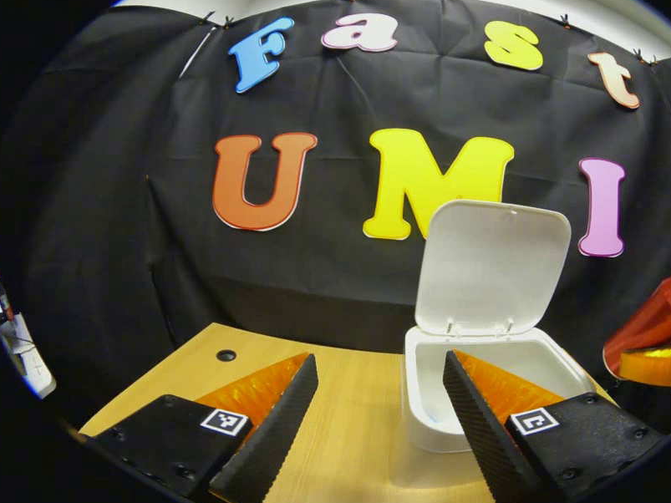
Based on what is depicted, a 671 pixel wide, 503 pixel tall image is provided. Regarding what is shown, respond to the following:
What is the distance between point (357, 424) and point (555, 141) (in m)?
0.868

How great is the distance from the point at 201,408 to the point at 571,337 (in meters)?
0.762

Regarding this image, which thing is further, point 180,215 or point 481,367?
point 180,215

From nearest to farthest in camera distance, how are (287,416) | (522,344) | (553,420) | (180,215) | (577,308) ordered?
(553,420), (287,416), (522,344), (577,308), (180,215)

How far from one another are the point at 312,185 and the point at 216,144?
13.22 inches

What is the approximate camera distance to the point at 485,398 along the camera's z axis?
0.265 ft

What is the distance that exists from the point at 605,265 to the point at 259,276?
2.905 ft

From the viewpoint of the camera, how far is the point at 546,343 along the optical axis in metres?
0.234

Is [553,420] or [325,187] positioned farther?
[325,187]

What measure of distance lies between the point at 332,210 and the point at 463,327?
42.1 cm

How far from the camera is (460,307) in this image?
11.40 inches

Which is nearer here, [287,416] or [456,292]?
[287,416]

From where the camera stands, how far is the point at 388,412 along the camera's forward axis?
425 millimetres

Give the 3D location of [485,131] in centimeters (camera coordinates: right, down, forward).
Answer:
(34.8, -33.6, 51.3)

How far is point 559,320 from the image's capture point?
0.477 m

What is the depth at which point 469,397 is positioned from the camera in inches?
3.47

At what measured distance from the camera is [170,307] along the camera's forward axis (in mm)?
731

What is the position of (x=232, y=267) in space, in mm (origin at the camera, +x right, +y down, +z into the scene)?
(-278, 49, 682)

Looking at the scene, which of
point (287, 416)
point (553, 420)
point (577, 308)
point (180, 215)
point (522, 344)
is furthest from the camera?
point (180, 215)

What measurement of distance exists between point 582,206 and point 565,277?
0.210 metres

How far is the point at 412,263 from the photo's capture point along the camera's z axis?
58.7 centimetres

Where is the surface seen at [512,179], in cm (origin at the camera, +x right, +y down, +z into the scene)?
(41.4, -19.9, 51.3)

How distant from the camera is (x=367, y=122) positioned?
58.2cm
